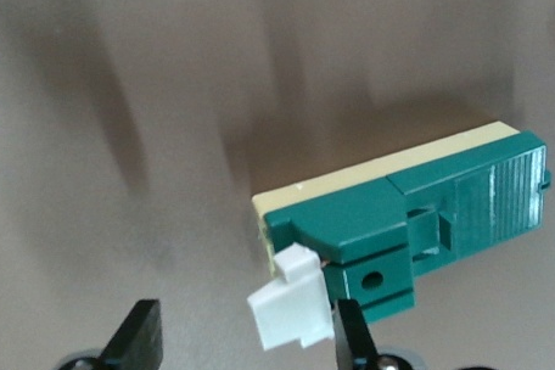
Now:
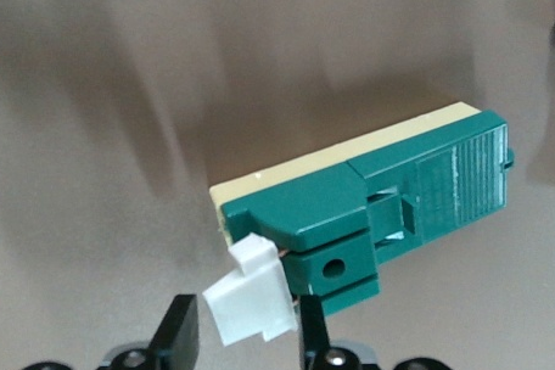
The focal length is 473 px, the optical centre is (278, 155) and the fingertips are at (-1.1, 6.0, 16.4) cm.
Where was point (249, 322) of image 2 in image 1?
[289, 329]
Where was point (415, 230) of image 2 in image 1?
[451, 246]
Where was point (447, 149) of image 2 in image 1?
[485, 168]
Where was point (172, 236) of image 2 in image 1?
[213, 242]
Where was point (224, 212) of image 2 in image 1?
[267, 221]
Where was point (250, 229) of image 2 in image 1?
[292, 239]
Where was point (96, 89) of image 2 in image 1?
[147, 98]
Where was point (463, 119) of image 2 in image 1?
[501, 140]
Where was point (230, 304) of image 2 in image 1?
[272, 311]
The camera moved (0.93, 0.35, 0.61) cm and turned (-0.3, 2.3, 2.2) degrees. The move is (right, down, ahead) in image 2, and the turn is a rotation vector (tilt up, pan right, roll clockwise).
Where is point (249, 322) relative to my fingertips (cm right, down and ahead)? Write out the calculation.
Same point in image 1: (289, 329)
Lens distortion: small
Without the rotation = (289, 329) rotated by (0.3, -2.3, -2.2) degrees = (277, 326)
Parallax in x = 277 − 249 = 28 px
Pixels from centre = 277 − 278 = -1 px
Depth = (focal length × move right − pixels from centre × move ahead) / parallax = (473 × 0.93 − (-1) × 0.61) / 28 = (439.89 − (-0.61)) / 28 = 440.5 / 28 = 15.7 cm
Right of the camera = (x − centre x) × depth / focal length = (249 − 278) × 15.7 / 473 = -1.0 cm
Down from the camera = (y − centre y) × depth / focal length = (322 − 155) × 15.7 / 473 = 5.5 cm
Offset = (right, down, depth) − fingertips = (-1.0, 5.5, 15.7) − (-1.1, 6.0, 16.4) = (0.1, -0.5, -0.7) cm
Is that point where the fingertips would close? yes
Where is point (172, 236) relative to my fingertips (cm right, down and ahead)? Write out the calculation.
Same point in image 1: (213, 242)
Lens distortion: small
Without the rotation = (213, 242) rotated by (0.3, -2.3, -2.2) degrees = (197, 243)
Parallax in x = 197 − 172 = 25 px
Pixels from centre = 197 − 278 = -81 px
Depth = (focal length × move right − pixels from centre × move ahead) / parallax = (473 × 0.93 − (-81) × 0.61) / 25 = (439.89 − (-49.41)) / 25 = 489.3 / 25 = 19.6 cm
Right of the camera = (x − centre x) × depth / focal length = (172 − 278) × 19.6 / 473 = -4.4 cm
Down from the camera = (y − centre y) × depth / focal length = (236 − 155) × 19.6 / 473 = 3.4 cm
Offset = (right, down, depth) − fingertips = (-4.4, 3.4, 19.6) − (-1.1, 6.0, 16.4) = (-3.3, -2.6, 3.2) cm
Is that point where the fingertips would close? no
